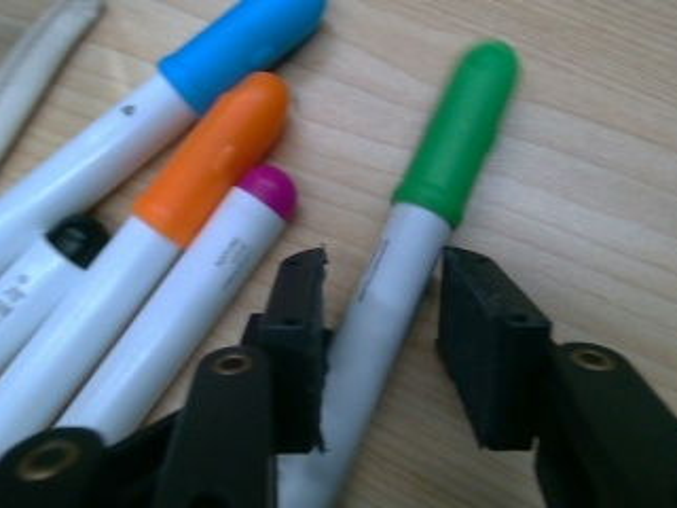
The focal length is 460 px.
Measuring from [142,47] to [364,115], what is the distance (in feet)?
0.222

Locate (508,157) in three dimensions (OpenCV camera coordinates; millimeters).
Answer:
(44, -25, 118)

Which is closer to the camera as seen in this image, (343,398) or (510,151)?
(343,398)

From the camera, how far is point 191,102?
0.113 metres

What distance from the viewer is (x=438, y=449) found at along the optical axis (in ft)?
0.348

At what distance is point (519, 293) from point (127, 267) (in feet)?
0.272

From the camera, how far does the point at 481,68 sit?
0.372ft

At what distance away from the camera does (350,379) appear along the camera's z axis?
0.099 meters

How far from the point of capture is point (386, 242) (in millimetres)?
108

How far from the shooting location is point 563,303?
11.0 centimetres

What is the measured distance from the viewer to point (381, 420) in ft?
0.355

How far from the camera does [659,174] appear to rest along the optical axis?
0.115m

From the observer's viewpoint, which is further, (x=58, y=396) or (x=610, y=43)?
(x=610, y=43)

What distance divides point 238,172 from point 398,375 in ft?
0.203

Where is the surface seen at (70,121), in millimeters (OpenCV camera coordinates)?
(-75, -37, 129)

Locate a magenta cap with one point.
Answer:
(267, 191)

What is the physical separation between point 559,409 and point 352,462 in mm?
59

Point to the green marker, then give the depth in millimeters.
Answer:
(415, 225), 107 millimeters
